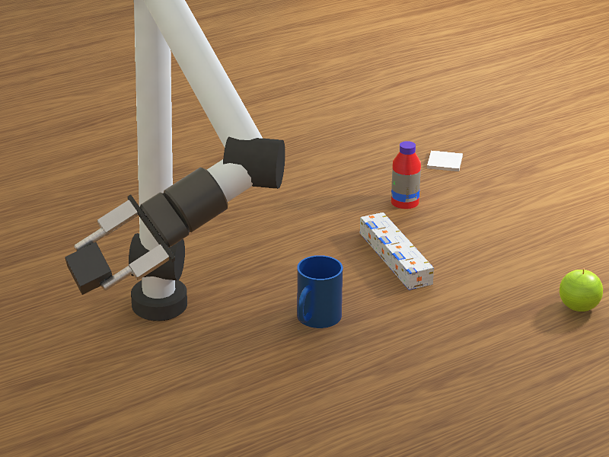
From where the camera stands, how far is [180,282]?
252.6cm

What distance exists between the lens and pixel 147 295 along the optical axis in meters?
2.488

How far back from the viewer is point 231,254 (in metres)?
2.671

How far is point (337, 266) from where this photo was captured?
2475mm

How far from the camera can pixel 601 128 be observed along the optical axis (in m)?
3.108

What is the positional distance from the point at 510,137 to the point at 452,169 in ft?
0.649

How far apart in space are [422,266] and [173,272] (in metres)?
0.443

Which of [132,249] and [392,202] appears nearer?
[132,249]

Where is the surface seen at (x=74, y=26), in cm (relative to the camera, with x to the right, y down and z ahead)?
(-55.4, -48.6, 355.4)

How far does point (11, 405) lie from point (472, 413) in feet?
2.338

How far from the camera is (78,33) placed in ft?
11.532

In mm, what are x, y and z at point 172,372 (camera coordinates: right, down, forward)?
(-211, 231, 2363)

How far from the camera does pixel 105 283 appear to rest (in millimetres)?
2079

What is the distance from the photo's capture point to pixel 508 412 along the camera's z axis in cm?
228.1

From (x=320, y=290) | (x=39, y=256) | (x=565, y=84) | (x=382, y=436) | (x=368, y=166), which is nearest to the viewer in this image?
(x=382, y=436)

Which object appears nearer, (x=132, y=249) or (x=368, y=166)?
(x=132, y=249)

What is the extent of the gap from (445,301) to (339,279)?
21.6 cm
